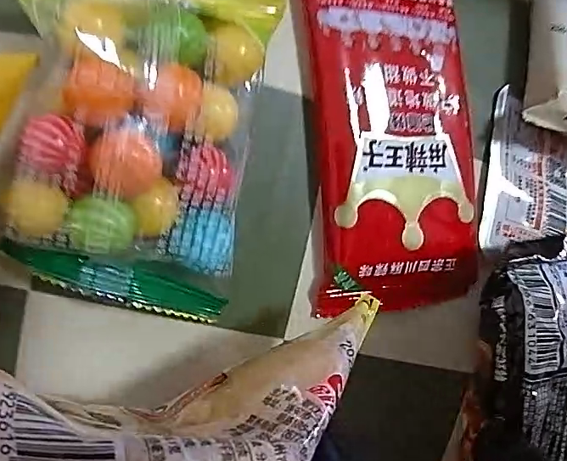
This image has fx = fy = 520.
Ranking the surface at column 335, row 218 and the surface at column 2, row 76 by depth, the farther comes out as the surface at column 335, row 218.
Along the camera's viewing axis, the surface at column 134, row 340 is 5.6 inches out.
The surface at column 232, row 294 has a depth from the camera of 5.9 inches.
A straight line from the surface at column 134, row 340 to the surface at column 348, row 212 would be 2.9 inches long.
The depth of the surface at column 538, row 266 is 6.4 inches.
